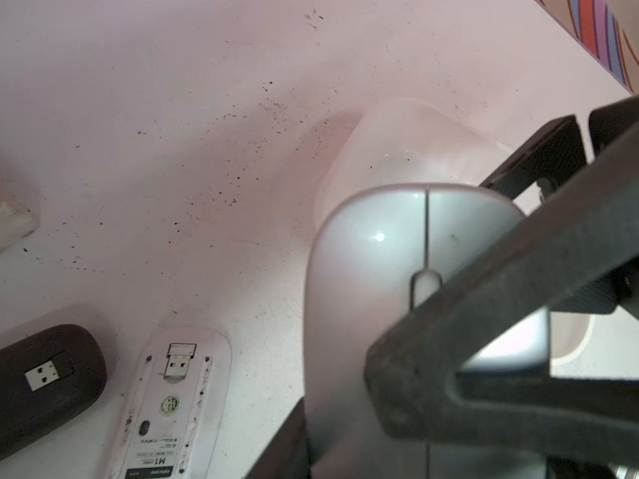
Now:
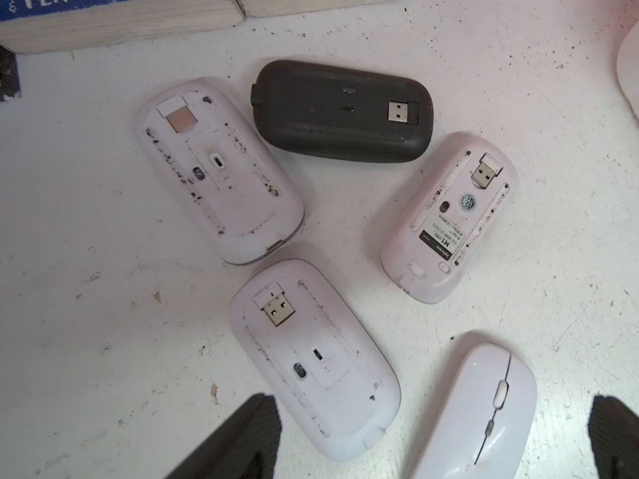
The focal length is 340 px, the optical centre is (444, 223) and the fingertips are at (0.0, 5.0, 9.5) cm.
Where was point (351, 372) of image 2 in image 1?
out of view
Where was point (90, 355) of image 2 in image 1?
out of view
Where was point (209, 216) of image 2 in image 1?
out of view
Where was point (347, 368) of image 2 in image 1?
out of view
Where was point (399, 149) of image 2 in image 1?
[62, 409]
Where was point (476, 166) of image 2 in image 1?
[164, 363]
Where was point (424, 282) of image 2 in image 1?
out of view
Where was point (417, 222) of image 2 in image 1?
[115, 468]
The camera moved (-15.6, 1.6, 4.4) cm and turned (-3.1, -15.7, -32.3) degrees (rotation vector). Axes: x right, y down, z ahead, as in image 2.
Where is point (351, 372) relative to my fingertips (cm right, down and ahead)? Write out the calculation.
In image 1: out of view, so can't triangulate
Depth by eye ≈ 19.3 cm
Right of the camera ≈ -5.3 cm
Down from the camera ≈ 7.9 cm
Offset = (right, down, depth) − fingertips = (-5.3, 7.9, 19.3) − (0.0, 5.0, 9.5) = (-5.3, 2.9, 9.8) cm
Would the fingertips close on that exact spot? no
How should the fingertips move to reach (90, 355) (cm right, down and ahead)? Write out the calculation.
In image 1: out of view, so can't triangulate
Depth by eye ≈ 19.0 cm
Right of the camera ≈ -19.9 cm
Down from the camera ≈ 6.9 cm
Offset = (right, down, depth) − fingertips = (-19.9, 6.9, 19.0) − (0.0, 5.0, 9.5) = (-19.9, 1.9, 9.5) cm
Would the fingertips close on that exact spot? no
